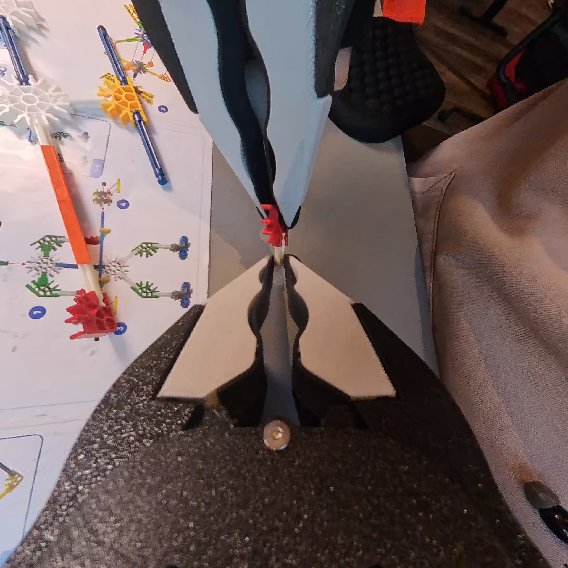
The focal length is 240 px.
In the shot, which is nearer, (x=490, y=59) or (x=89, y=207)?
(x=89, y=207)

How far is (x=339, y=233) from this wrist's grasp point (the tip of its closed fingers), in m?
0.067

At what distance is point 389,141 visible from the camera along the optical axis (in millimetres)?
243

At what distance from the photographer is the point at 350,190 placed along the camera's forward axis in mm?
210

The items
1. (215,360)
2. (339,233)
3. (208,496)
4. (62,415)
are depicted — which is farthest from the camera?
(339,233)

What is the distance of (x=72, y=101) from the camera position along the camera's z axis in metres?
0.151

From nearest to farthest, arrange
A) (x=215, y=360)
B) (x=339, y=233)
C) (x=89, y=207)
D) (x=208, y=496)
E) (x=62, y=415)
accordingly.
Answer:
(x=208, y=496)
(x=215, y=360)
(x=62, y=415)
(x=89, y=207)
(x=339, y=233)

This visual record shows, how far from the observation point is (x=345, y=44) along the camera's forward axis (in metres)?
0.090

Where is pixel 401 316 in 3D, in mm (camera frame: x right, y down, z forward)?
(93, 26, 189)

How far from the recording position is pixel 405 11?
146.5 centimetres

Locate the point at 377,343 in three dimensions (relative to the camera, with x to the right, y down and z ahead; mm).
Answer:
(31, 20, 79)

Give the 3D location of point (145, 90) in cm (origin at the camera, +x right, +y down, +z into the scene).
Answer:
(-10.2, -14.3, 17.6)

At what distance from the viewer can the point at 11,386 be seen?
11.2cm

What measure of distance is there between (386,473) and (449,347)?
0.524 feet

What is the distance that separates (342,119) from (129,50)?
0.583 ft

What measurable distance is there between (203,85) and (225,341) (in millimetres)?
109

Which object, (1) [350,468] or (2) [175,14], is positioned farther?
(2) [175,14]

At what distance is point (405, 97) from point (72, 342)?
1.103 ft

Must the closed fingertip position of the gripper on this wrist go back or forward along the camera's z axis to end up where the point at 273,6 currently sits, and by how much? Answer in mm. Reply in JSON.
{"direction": "back", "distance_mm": 76}

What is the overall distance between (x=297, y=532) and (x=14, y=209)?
0.195 metres

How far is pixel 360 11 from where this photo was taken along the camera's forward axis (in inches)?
3.35

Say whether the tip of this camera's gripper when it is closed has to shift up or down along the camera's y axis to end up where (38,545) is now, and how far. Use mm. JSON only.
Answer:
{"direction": "down", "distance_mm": 59}

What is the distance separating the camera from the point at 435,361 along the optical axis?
18.7 centimetres

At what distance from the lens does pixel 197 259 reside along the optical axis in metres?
0.154

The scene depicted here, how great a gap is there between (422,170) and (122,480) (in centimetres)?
31.0

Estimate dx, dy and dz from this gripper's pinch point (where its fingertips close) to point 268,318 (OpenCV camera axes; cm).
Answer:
(-1.0, 3.7, 0.5)
